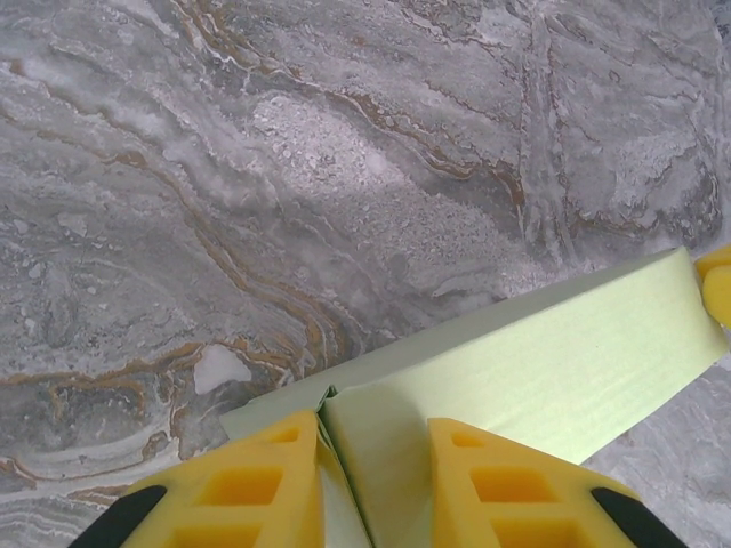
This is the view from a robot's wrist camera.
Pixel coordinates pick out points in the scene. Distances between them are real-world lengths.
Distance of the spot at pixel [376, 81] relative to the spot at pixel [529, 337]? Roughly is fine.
Roughly 18 centimetres
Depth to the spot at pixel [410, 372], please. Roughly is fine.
Roughly 10 centimetres
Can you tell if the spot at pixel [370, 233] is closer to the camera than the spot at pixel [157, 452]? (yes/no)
No
